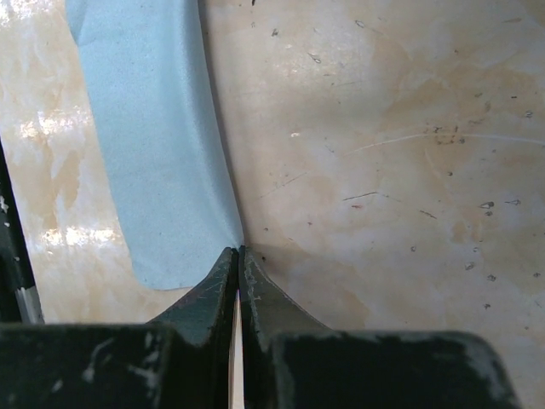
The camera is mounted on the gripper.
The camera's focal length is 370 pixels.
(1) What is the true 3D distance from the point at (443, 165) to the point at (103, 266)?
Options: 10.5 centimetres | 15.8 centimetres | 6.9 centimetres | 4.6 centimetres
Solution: 15.8 centimetres
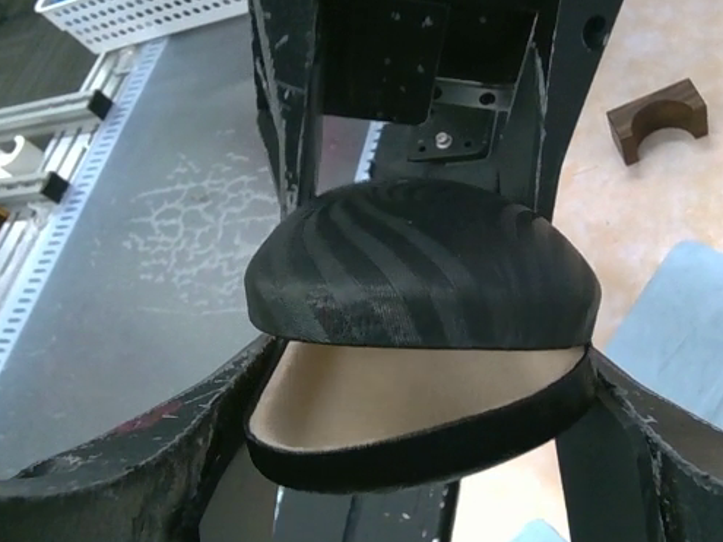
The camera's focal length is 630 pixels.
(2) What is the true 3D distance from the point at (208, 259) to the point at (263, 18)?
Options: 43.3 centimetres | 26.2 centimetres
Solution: 43.3 centimetres
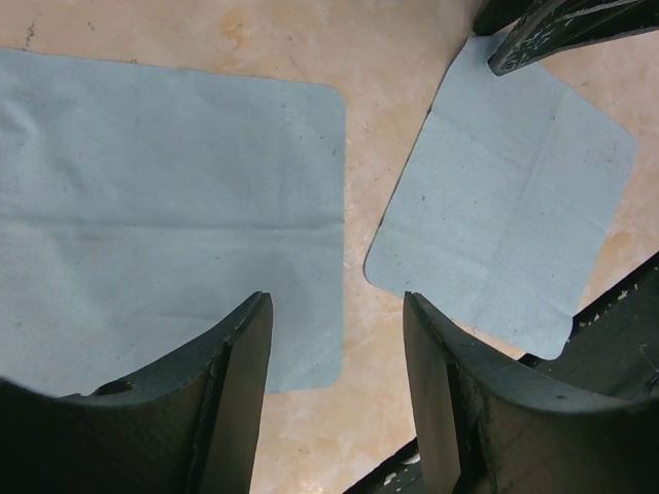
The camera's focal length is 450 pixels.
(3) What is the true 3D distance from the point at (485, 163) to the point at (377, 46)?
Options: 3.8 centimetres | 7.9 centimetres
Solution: 7.9 centimetres
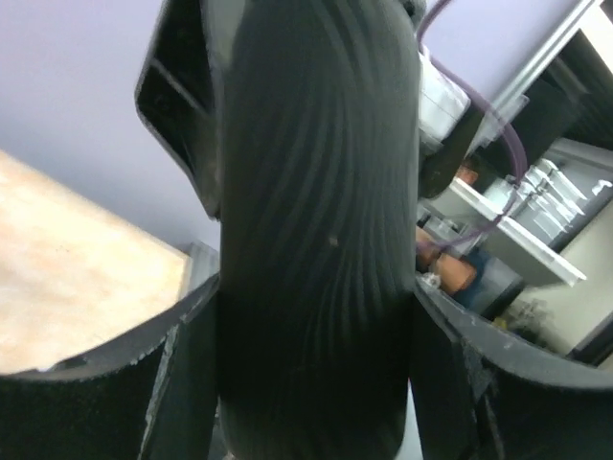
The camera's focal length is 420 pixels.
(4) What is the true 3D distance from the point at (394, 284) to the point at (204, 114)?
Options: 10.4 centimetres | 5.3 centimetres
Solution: 10.4 centimetres
